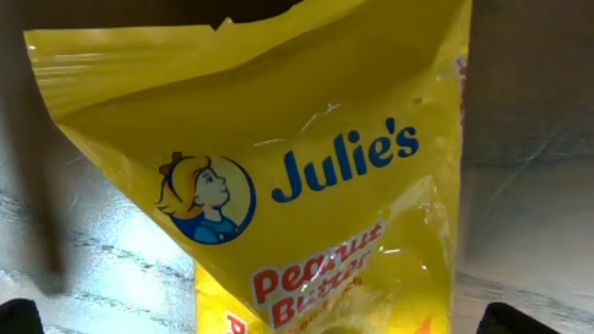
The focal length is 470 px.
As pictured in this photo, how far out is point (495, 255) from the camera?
112mm

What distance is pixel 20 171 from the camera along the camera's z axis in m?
0.086

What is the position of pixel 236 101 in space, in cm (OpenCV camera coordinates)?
(-0.9, -0.9, 6.6)

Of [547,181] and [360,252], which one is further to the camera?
[547,181]

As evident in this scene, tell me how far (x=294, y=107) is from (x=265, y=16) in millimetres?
23

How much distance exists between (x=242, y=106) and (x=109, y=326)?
0.069m

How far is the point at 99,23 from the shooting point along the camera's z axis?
0.255 ft

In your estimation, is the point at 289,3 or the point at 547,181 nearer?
the point at 289,3

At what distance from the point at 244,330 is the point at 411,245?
34mm

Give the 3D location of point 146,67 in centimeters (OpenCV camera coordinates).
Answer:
(-2.0, -1.3, 6.1)

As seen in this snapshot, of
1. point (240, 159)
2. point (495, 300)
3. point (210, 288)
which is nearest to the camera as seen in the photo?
point (240, 159)

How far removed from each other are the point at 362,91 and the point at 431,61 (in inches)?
0.47

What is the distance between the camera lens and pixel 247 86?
2.61 inches

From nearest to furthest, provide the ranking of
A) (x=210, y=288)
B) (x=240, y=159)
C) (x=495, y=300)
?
(x=240, y=159) < (x=210, y=288) < (x=495, y=300)

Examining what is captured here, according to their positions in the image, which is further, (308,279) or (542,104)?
(542,104)

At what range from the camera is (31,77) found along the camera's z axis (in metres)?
0.079

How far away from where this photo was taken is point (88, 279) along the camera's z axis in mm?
98

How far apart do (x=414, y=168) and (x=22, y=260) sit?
0.264ft

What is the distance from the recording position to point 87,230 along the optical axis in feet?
0.306

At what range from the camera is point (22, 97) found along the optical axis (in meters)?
0.080

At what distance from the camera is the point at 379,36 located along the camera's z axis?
0.232 feet

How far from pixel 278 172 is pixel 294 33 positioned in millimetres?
20

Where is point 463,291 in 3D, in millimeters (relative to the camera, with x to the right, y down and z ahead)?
(39, 29, 115)
